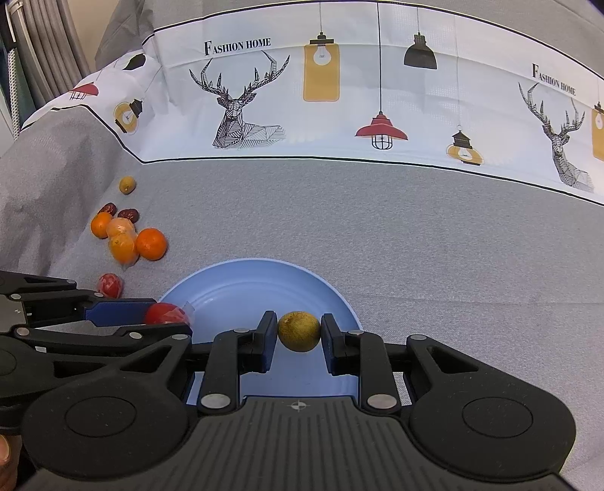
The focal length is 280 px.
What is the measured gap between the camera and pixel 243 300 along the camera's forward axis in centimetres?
25.7

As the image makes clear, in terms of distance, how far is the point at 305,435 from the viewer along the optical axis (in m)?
0.047

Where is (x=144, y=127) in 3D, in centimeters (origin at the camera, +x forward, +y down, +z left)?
(44.8, -24.0, 29.7)

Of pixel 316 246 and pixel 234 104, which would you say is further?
pixel 234 104

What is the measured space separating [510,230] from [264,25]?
0.508 meters

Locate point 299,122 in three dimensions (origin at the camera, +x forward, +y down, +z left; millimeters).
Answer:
(431, -213, -2)

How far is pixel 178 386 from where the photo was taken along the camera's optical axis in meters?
0.070

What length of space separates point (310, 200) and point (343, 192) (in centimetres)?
4.2

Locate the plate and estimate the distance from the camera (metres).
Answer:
(245, 286), 0.262 metres

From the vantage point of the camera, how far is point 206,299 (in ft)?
0.851

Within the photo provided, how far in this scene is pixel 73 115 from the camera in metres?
0.304

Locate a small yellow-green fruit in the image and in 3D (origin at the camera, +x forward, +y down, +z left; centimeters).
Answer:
(299, 331), at (13.1, 3.8, 0.0)

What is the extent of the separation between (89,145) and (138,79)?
181 mm

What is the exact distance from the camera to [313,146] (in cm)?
40.7

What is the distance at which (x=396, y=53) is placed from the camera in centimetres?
36.4

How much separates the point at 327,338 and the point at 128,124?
1.673ft

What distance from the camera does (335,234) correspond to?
305mm

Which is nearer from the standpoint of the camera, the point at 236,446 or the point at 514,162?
the point at 236,446

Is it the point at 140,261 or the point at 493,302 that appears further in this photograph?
the point at 140,261
